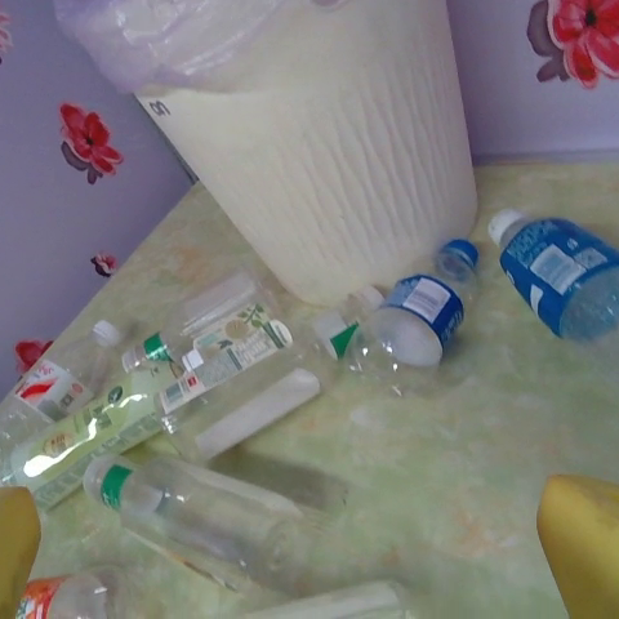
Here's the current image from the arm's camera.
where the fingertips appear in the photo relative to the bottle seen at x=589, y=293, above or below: Below.
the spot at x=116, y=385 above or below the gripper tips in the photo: Above.
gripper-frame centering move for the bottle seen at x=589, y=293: 19 cm right, 5 cm down.
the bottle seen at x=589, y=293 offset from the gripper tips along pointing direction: 22 cm.
